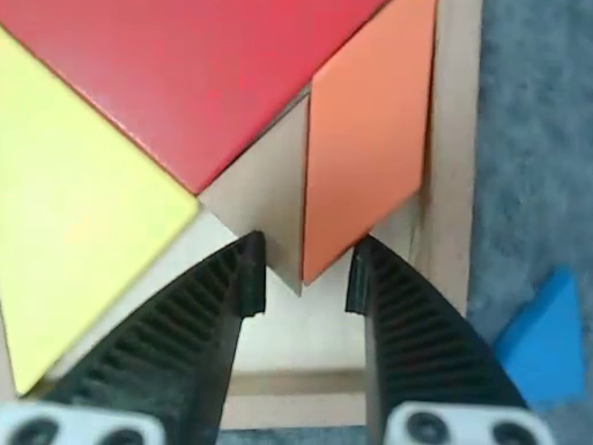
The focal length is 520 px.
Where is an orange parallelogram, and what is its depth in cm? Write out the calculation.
Pixel: (370, 123)
Endpoints: (309, 120), (426, 128)
Apparent span = √((426 - 309)² + (128 - 120)²) = 117 px
True span ≈ 2.9 cm
Depth = focal length × true span / apparent span = 520 × 2.9 / 117 = 12.9 cm
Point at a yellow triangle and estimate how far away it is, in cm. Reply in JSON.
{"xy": [52, 169], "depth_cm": 13.9}
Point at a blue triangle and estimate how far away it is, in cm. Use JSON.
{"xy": [543, 336], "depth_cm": 13.4}
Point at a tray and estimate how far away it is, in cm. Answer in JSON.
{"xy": [462, 123], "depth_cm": 12.9}
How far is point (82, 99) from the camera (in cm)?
13.4
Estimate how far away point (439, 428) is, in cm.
7.3
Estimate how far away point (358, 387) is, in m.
0.146
